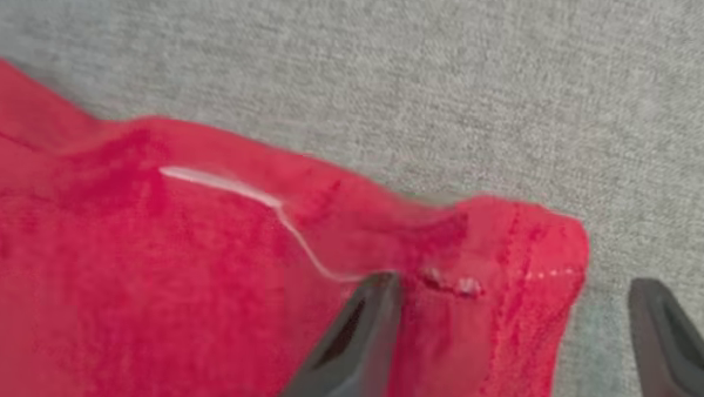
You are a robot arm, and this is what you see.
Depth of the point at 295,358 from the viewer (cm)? It's 11 cm away.
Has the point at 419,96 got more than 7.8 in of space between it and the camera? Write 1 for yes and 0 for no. 0
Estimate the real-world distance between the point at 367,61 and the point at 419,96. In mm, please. Best guess: 13 mm.
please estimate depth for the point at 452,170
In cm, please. Somewhere near 12 cm.
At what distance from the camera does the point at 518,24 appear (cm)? The depth is 13 cm.
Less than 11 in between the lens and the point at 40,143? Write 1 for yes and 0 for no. 1
